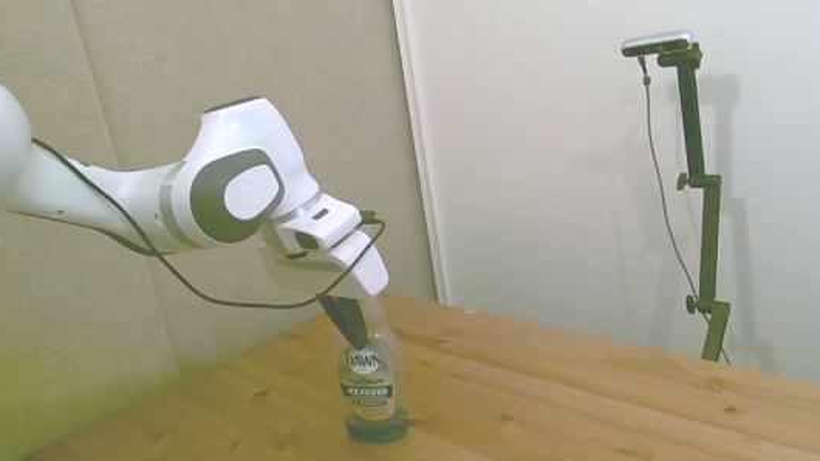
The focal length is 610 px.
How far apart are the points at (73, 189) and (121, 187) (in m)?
0.05
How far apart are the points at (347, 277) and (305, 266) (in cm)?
7.8
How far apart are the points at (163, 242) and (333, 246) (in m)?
0.17
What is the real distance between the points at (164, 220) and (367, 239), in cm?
20.7
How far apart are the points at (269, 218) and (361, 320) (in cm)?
18.5
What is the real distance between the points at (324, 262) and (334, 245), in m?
0.05
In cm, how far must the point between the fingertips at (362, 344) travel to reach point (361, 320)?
3.9
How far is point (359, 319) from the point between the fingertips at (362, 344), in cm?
4.2
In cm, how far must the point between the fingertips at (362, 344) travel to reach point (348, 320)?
5.3
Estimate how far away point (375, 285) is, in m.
0.69
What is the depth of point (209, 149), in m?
0.61
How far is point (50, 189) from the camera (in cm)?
56.4
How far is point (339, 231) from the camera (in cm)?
66.8
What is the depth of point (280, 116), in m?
0.68
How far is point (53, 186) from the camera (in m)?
0.57
